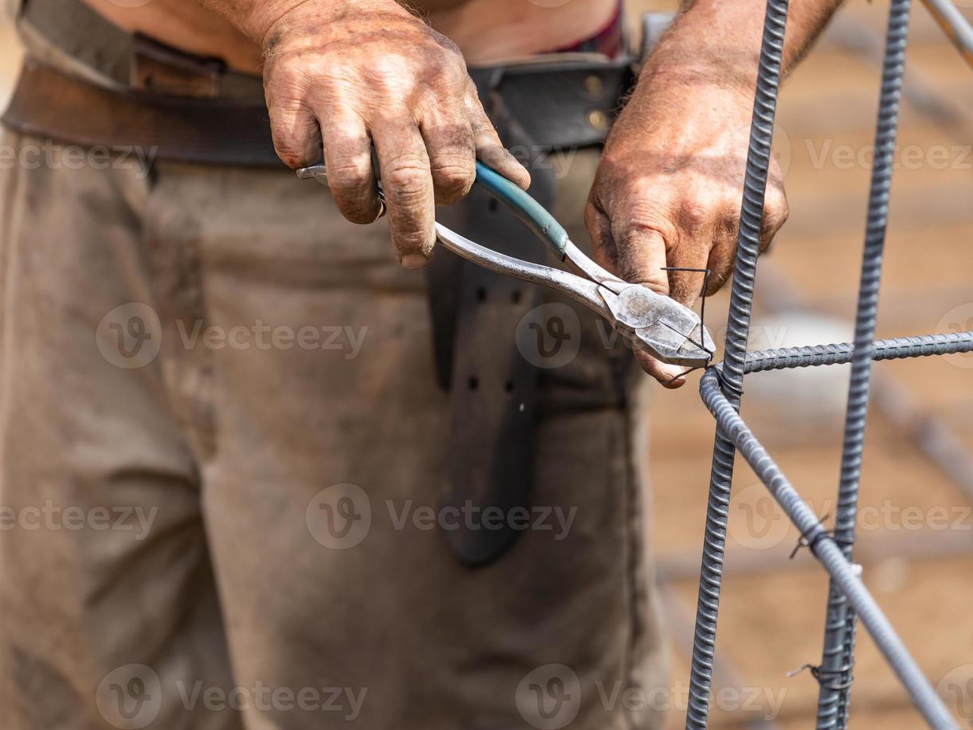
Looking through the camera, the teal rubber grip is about 99 cm away.
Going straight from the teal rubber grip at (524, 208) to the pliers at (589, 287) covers 5 cm.
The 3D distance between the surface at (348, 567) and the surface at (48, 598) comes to 22 cm.
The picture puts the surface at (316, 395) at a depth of 128 cm.
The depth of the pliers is 99 cm.
